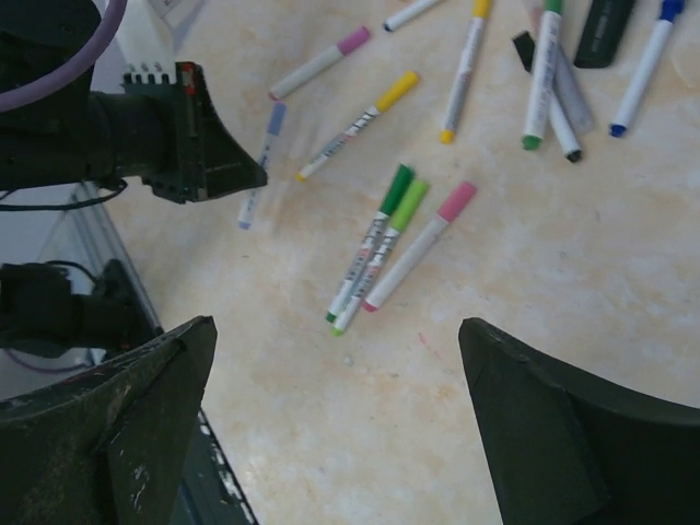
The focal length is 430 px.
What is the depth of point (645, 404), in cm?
7.5
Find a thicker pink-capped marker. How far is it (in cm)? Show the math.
Location: (465, 191)
Endpoints: (367, 309), (470, 185)
Size in pixels = sqrt((470 - 367)**2 + (309 - 185)**2) = 161 px
Real size ~ 12.1 cm
Distance from the camera = focal length * real size / size in pixels = 430 * 12.1 / 161 = 32.3 cm
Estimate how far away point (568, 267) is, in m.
0.269
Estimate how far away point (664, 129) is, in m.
0.252
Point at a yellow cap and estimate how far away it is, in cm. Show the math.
Location: (409, 79)
Endpoints: (378, 110), (415, 73)
Size in pixels = sqrt((415 - 378)**2 + (110 - 73)**2) = 52 px
Real size ~ 4.2 cm
Distance from the camera = focal length * real size / size in pixels = 430 * 4.2 / 52 = 34.7 cm
